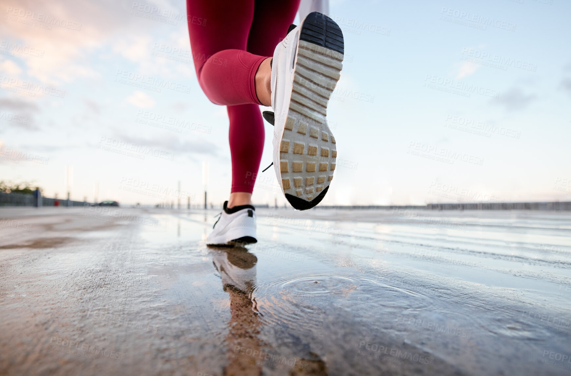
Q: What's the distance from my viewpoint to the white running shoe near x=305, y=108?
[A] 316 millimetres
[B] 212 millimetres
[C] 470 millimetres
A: [C] 470 millimetres
